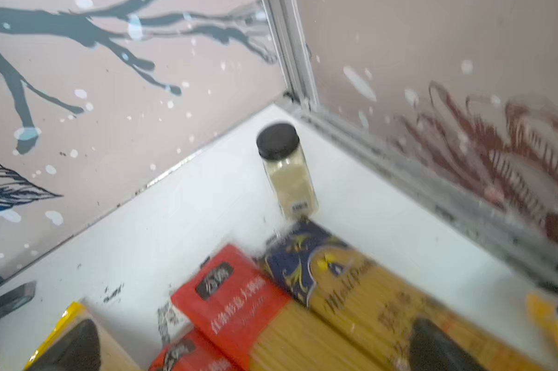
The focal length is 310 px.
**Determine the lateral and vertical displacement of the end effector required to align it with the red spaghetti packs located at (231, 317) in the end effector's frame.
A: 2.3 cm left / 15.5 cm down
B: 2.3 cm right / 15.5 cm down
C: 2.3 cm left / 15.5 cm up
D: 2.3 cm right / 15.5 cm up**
A

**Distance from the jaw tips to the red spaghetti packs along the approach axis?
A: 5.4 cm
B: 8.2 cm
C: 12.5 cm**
C

